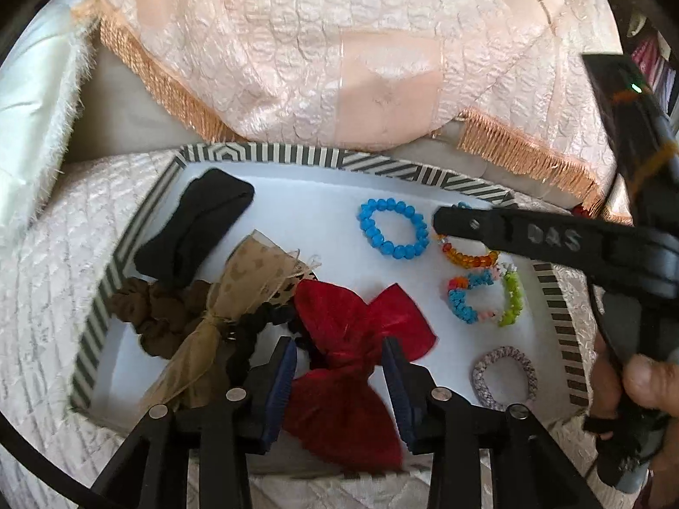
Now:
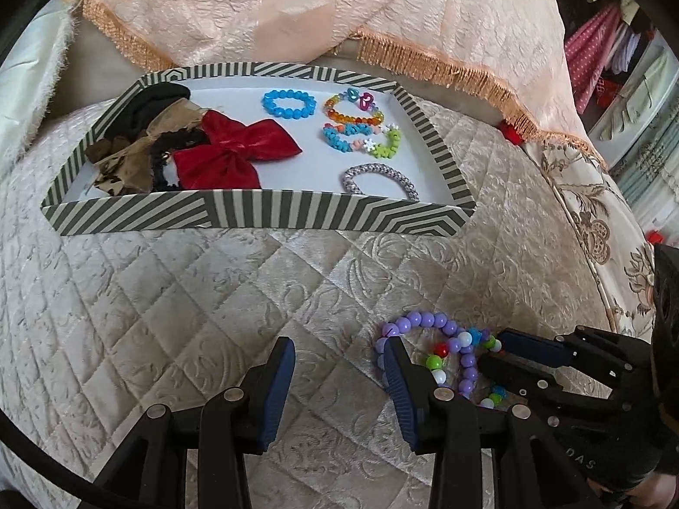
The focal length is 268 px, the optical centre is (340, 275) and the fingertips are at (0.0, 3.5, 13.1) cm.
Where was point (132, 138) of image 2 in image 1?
[179, 299]
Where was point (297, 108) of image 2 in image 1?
[409, 241]
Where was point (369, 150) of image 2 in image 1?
[497, 321]
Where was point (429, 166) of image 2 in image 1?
[548, 336]
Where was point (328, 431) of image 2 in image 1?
out of view
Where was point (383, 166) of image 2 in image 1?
[512, 349]
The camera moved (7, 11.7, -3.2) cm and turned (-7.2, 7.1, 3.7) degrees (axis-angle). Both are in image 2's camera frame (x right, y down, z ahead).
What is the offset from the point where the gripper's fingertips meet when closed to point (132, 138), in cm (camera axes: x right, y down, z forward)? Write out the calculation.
Same point in image 1: (179, 299)
Lens distortion: too large to triangulate
Depth: about 15.3 cm
Right of the camera: about -17.8 cm
Down from the camera: about -11.6 cm
Offset = (right, down, depth) - fingertips = (-17.8, -11.6, 15.3) - (0.0, 3.5, 13.1) = (-17.8, -15.1, 2.2) cm
Would closing now pinch that exact spot? no
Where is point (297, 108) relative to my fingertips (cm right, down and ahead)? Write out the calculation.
Same point in image 1: (409, 241)
Lens distortion: too large to triangulate
Depth: about 23.0 cm
Right of the camera: about -4.3 cm
Down from the camera: about -16.8 cm
Offset = (right, down, depth) - fingertips = (-4.3, -16.8, 23.0) - (0.0, 3.5, 13.1) = (-4.3, -20.3, 9.9) cm
Would closing now pinch that exact spot? no
